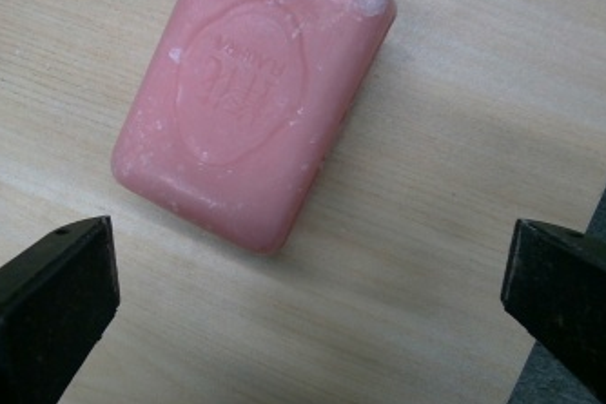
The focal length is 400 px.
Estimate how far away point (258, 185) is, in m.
0.101
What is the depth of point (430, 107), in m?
0.123
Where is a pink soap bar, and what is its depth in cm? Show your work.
Position in the image: (253, 111)
Edges: (160, 42), (338, 129)
Span in pixels = sqrt((338 - 160)**2 + (129 - 42)**2) = 198 px
Physical span ~ 5.2 cm
Depth = focal length * physical span / span in pixels = 400 * 5.2 / 198 = 10.5 cm
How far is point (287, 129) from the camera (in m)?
0.099
